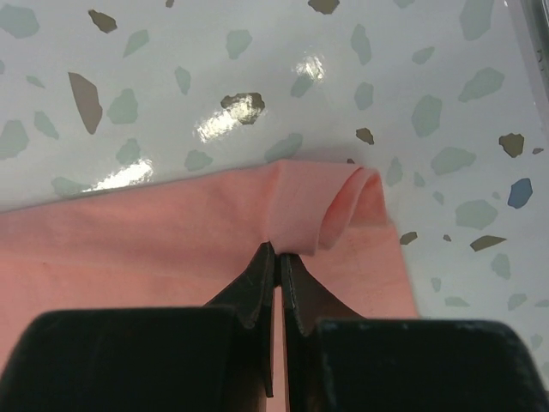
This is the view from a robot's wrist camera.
(1) Which one is farther, camera-wise: the spot at pixel x=492, y=299 or the spot at pixel x=244, y=172? Format: JSON
Solution: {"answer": "spot at pixel x=492, y=299"}
(2) Looking at this photo, what's the depth of the spot at pixel x=62, y=28? Report lengths in meters. Roughly is fine. Format: JSON
Solution: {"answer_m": 0.15}
(3) nearer the camera? the spot at pixel x=358, y=363 or the spot at pixel x=151, y=150
Format: JSON
Solution: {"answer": "spot at pixel x=358, y=363"}
(4) Which of the spot at pixel x=268, y=251 and the spot at pixel x=77, y=139 is at the greater distance from the camera? Format: JSON
Solution: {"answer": "spot at pixel x=77, y=139"}
(5) What is the direct line distance between the spot at pixel x=62, y=28 and the spot at pixel x=244, y=172? Report lengths in meters. Roughly is fine. Format: JSON
Solution: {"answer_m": 0.10}
(6) how far between the spot at pixel x=492, y=299 and the spot at pixel x=358, y=363
Report lengths in meters. Roughly is fine. Format: JSON
Solution: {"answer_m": 0.20}
(7) how far is the spot at pixel x=268, y=251 from the spot at pixel x=77, y=139 in real life
Report lengths in meters. Roughly is fine. Format: JSON
Solution: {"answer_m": 0.11}
